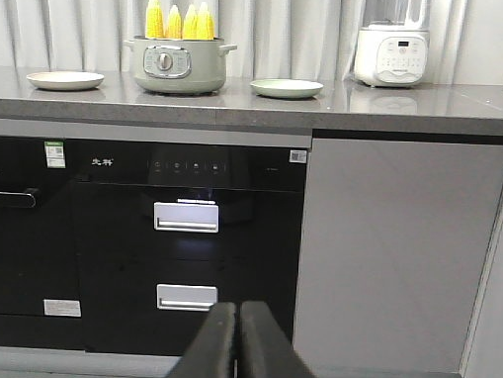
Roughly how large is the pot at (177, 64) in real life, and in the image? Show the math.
Real size ≈ 24.1 cm
Edges: (132, 64), (226, 66)
Apparent size = √((226 - 132)² + (66 - 64)²) = 94 px
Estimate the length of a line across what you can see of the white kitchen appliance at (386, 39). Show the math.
Real size ≈ 21.0 cm
Edges: (357, 39), (427, 40)
Apparent size = √((427 - 357)² + (40 - 39)²) = 70 px
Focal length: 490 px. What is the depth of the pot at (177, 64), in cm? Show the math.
Distance from the camera = focal length × real size / apparent size = 490 × 24.1 / 94 = 125.6 cm
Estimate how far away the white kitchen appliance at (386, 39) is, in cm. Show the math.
Distance from the camera = focal length × real size / apparent size = 490 × 21.0 / 70 = 147.0 cm
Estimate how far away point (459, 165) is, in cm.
115.1
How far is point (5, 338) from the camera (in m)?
1.43
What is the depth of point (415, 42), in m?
1.45
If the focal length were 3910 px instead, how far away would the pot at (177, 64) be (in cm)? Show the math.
Distance from the camera = focal length × real size / apparent size = 3910 × 24.1 / 94 = 1002.5 cm
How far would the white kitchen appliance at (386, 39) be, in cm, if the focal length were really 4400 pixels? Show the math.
Distance from the camera = focal length × real size / apparent size = 4400 × 21.0 / 70 = 1320.0 cm
